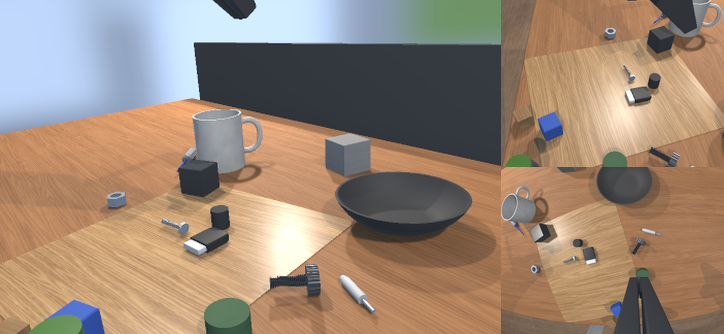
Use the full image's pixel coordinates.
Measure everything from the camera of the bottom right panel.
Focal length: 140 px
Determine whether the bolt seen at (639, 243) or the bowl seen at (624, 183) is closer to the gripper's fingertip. the bolt
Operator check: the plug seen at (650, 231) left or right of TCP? right
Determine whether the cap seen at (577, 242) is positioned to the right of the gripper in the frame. no
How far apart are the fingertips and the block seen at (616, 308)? 27.5 cm
